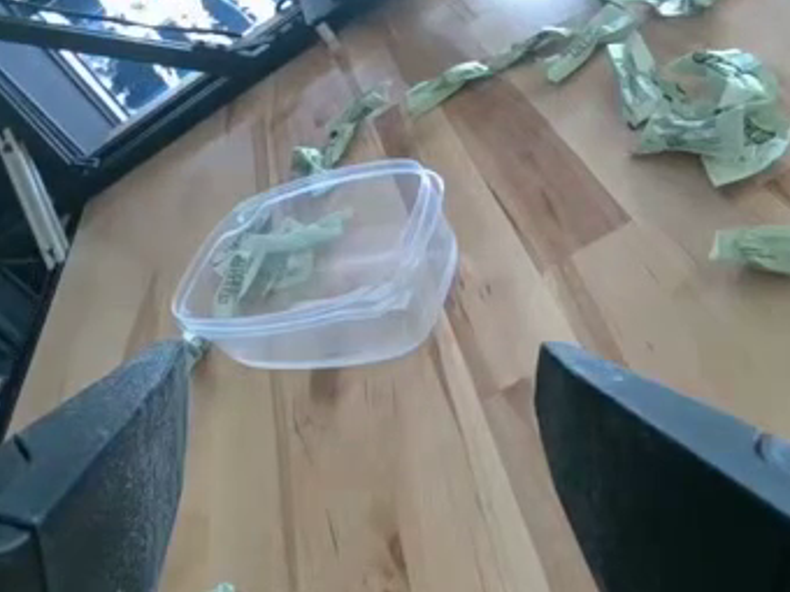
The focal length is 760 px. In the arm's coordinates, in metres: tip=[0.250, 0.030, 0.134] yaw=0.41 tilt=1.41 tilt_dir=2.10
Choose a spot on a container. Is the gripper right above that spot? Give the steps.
Container: at (347, 312)
Spot straight below the gripper: below the image
Offset right in the image: about -0.064 m
Offset up in the image: about 0.171 m
Image right, in the arm's axes = (cos(yaw), sin(yaw)) = (cos(0.41), sin(0.41)) = (0.917, 0.399)
Image up, in the arm's axes = (-sin(yaw), cos(yaw)) = (-0.399, 0.917)
Move = offset right * image right + offset up * image up = -0.064 * (0.917, 0.399) + 0.171 * (-0.399, 0.917) = (-0.127, 0.131) m
Goal = tip + move = (0.250, 0.030) + (-0.127, 0.131) = (0.123, 0.161) m
Distance to move = sqrt((-0.127)^2 + 0.131^2) = 0.182 m
Lined up (within 0.02 m)? 0.182 >= 0.02, so no
